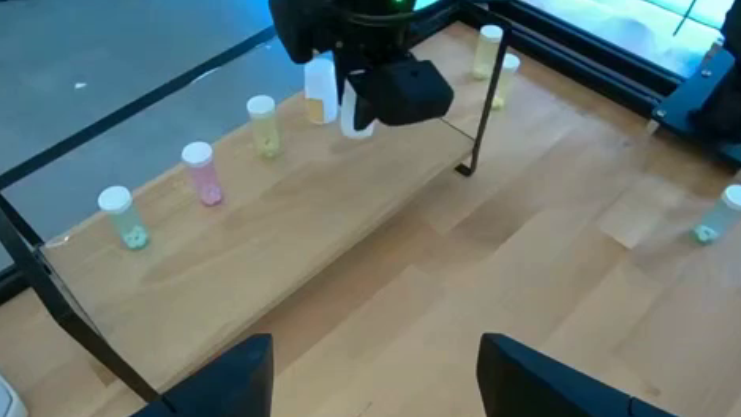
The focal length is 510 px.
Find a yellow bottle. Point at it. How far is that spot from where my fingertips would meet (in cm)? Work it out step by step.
Where the fingertips would meet: at (374, 362), depth ≈ 11.0 cm
Yellow bottle: at (264, 127), depth ≈ 50.2 cm
Forward = object depth − fingertip depth = 50.2 − 11.0 = 39.2 cm
Right of the fingertips ≈ -7.1 cm
Down from the fingertips ≈ -16.3 cm
Straight-line distance = √(forward² + right² + down²) = √(39.2² + (-7.1)² + (-16.3)²) = 43.0 cm
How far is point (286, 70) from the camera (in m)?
2.07
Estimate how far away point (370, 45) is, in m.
0.40
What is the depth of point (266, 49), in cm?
215.7
